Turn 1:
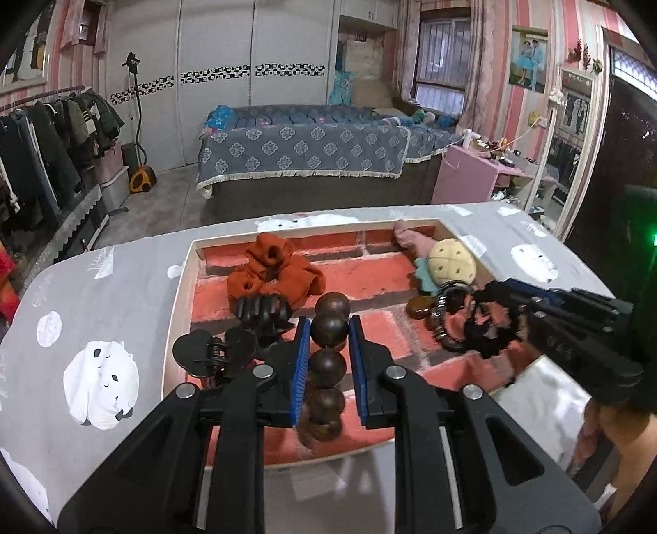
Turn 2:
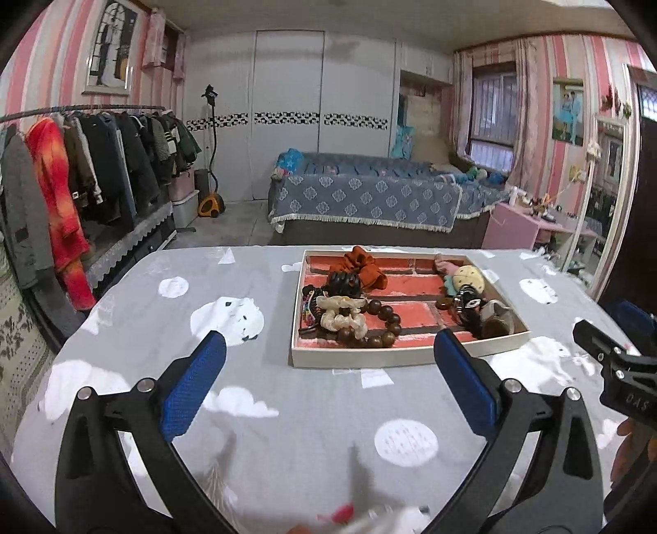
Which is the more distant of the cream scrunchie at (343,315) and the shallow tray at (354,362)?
the cream scrunchie
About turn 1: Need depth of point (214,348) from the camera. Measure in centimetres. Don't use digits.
twelve centimetres
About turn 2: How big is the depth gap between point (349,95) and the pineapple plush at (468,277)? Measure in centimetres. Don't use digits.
two hundred fifty-four centimetres
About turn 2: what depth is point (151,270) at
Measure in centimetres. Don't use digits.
forty-one centimetres
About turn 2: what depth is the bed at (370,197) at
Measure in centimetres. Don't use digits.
one hundred fifty-nine centimetres
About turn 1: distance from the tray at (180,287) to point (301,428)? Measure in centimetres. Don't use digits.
sixteen centimetres
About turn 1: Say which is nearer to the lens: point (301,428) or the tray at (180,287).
point (301,428)
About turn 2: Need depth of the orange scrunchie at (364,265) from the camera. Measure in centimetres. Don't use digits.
forty-three centimetres
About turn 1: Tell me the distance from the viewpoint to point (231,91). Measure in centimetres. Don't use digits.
two hundred forty-six centimetres
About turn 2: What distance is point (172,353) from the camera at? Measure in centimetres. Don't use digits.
twenty-six centimetres
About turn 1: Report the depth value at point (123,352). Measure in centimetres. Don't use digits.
seventeen centimetres
